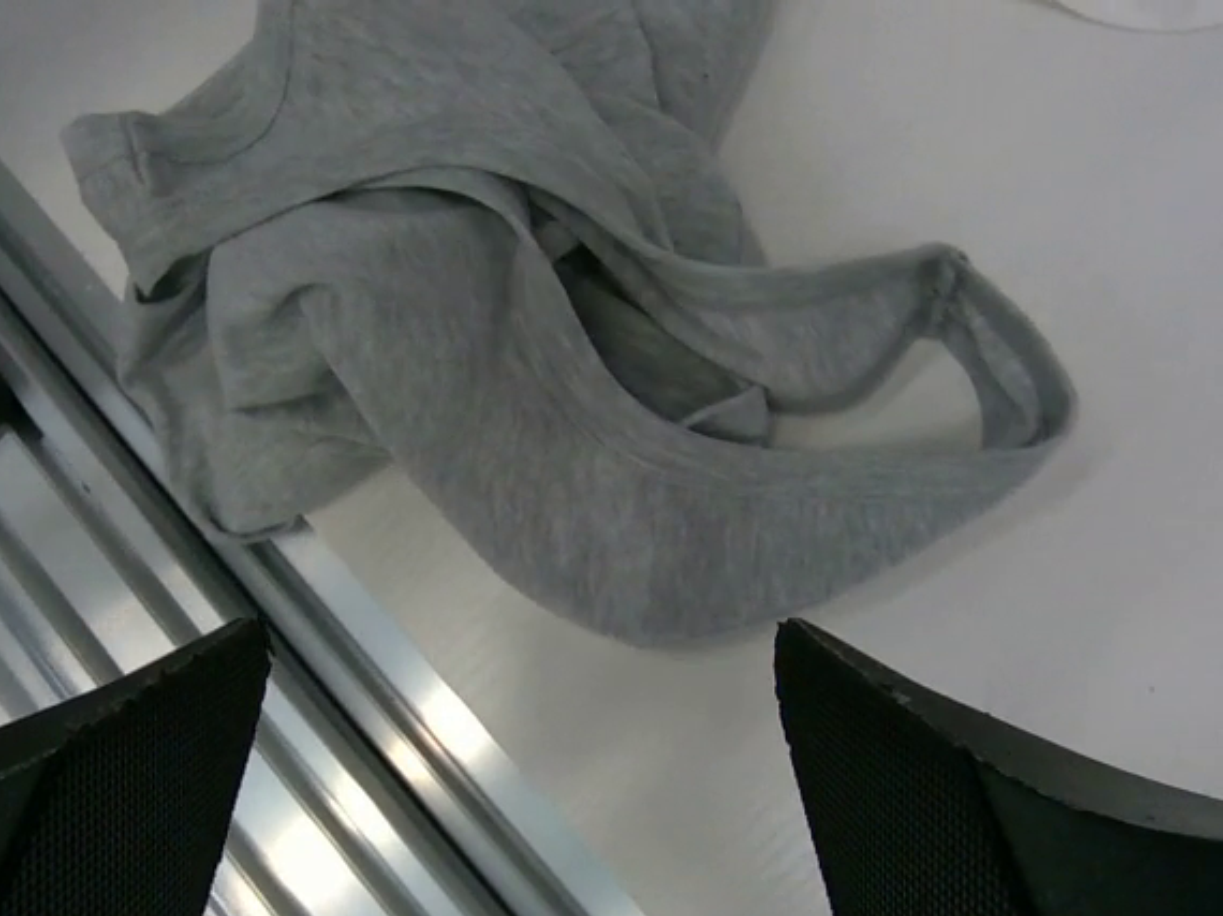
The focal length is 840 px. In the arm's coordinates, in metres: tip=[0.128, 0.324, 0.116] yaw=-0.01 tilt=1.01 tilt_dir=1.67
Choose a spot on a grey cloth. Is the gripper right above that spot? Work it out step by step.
Grey cloth: at (438, 237)
Where the gripper would land: (582, 634)
Offset right in the picture ~ -0.025 m
Offset up in the picture ~ 0.093 m
Picture right, in the arm's axes = (cos(yaw), sin(yaw)) = (cos(-0.01), sin(-0.01)) = (1.000, -0.010)
Picture up, in the arm's axes = (-sin(yaw), cos(yaw)) = (0.010, 1.000)
Move = offset right * picture right + offset up * picture up = -0.025 * (1.000, -0.010) + 0.093 * (0.010, 1.000) = (-0.024, 0.093) m
Target = tip + move = (0.128, 0.324) + (-0.024, 0.093) = (0.104, 0.417) m
Length of the move = sqrt((-0.024)**2 + 0.093**2) = 0.096 m
Lined up (within 0.02 m)? 0.096 >= 0.02, so no
